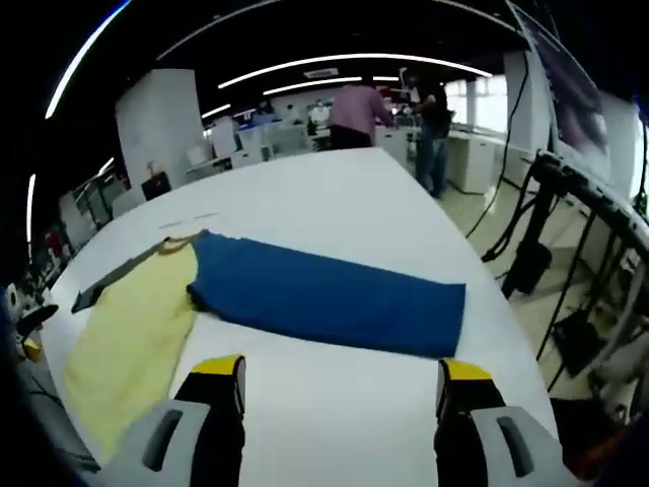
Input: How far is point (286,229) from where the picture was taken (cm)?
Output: 35.6 centimeters.
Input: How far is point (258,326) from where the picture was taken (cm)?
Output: 19.9 centimeters.
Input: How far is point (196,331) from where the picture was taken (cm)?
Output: 19.6 centimeters.
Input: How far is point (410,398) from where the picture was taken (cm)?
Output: 13.0 centimeters.
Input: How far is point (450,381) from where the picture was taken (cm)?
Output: 7.6 centimeters.
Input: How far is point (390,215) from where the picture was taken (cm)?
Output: 35.2 centimeters.
